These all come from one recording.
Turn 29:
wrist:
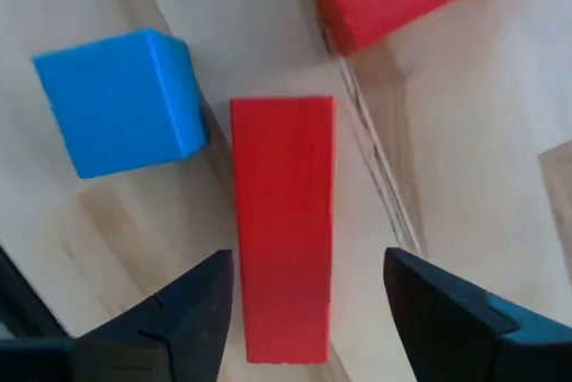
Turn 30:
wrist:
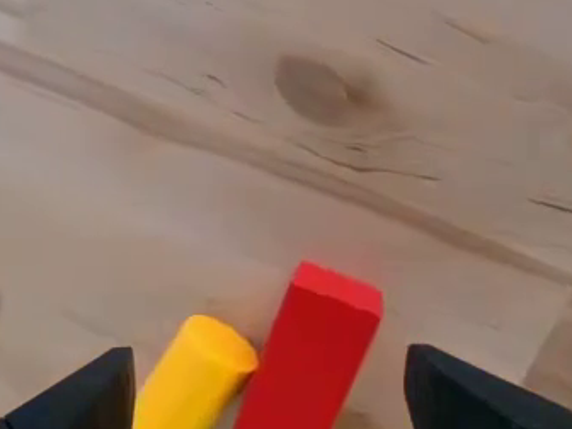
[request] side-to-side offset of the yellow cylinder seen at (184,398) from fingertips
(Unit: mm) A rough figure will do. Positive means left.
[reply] +23
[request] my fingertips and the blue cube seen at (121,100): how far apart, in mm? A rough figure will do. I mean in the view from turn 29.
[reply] 68
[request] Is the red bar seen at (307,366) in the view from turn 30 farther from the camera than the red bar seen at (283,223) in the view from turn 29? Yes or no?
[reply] yes
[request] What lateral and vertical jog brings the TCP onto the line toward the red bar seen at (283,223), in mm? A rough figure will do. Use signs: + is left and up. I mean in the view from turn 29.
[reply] (+9, +12)
